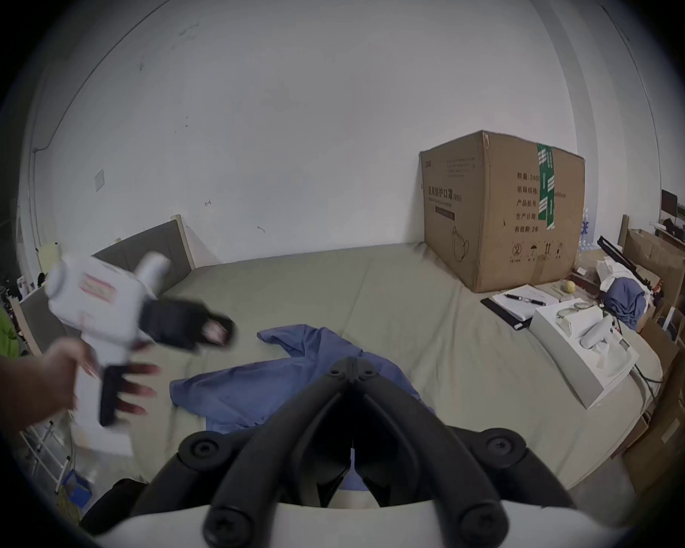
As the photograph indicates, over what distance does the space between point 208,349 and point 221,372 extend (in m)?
0.13

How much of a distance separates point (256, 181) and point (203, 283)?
61.6 cm

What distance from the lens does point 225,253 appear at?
123.7 cm

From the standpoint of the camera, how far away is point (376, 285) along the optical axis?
0.73 metres

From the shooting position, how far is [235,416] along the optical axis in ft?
1.01

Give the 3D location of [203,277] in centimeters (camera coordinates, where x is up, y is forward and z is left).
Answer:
(-2.5, 103.9, 78.0)

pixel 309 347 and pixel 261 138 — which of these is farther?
pixel 261 138

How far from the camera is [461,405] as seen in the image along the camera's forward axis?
0.29 meters

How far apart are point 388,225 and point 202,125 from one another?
4.224 feet

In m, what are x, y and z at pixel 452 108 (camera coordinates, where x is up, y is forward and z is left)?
(0.914, 0.846, -0.602)

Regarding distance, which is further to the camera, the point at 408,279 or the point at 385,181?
the point at 385,181

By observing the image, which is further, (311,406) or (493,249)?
(493,249)

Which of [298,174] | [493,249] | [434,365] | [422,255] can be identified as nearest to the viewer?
[434,365]

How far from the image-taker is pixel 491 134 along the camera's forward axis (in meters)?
0.41

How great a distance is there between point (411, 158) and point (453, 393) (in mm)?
1082

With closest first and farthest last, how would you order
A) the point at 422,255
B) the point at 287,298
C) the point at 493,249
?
the point at 493,249 < the point at 287,298 < the point at 422,255

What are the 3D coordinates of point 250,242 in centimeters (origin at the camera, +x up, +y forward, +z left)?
(18.4, 120.7, 55.2)

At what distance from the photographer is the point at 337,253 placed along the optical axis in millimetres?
1100

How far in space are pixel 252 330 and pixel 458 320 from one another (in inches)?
22.31

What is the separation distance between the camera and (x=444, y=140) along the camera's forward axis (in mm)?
933

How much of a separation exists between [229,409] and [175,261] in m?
1.17

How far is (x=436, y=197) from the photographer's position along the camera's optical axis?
866 millimetres

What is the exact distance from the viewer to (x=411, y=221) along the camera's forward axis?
3.709ft
